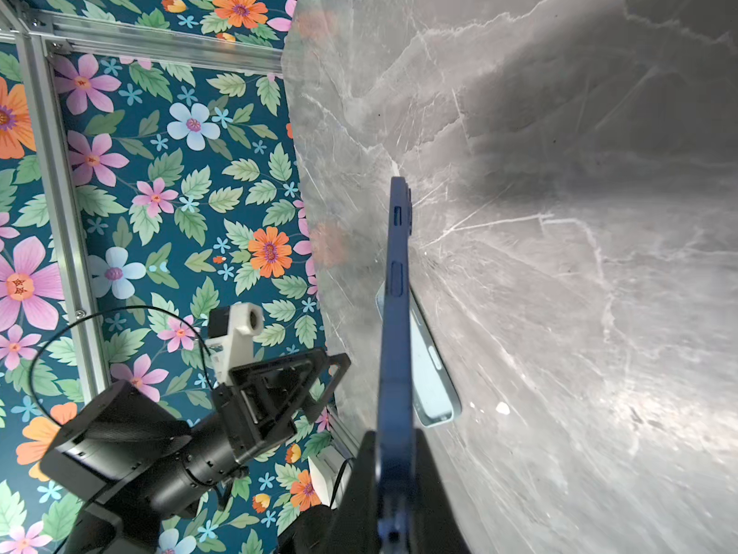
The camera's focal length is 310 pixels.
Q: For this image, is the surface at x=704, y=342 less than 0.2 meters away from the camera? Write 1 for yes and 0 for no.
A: 1
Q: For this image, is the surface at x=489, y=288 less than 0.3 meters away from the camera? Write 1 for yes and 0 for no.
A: 1
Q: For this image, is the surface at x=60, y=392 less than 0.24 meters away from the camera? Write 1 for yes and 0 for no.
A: 0
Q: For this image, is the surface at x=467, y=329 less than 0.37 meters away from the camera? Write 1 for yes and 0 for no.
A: 1
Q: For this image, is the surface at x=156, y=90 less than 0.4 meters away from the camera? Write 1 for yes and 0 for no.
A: 0
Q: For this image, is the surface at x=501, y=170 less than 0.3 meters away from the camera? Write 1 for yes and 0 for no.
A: 1
